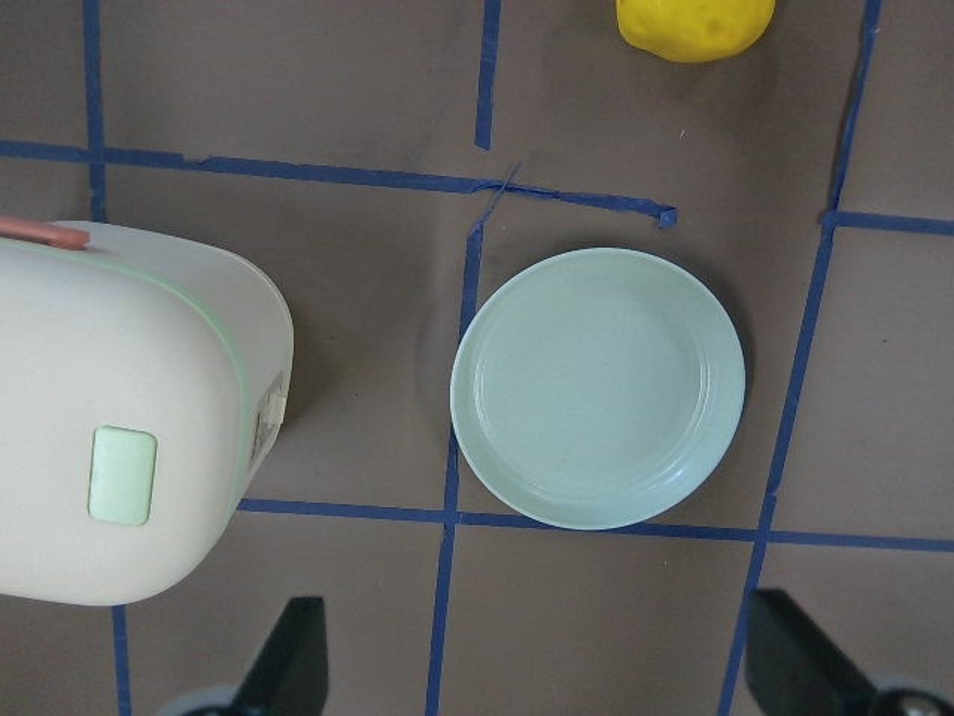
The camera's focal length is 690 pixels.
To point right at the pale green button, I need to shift 0.166 m left and 0.004 m up.
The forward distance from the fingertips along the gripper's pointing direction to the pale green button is 0.139 m.
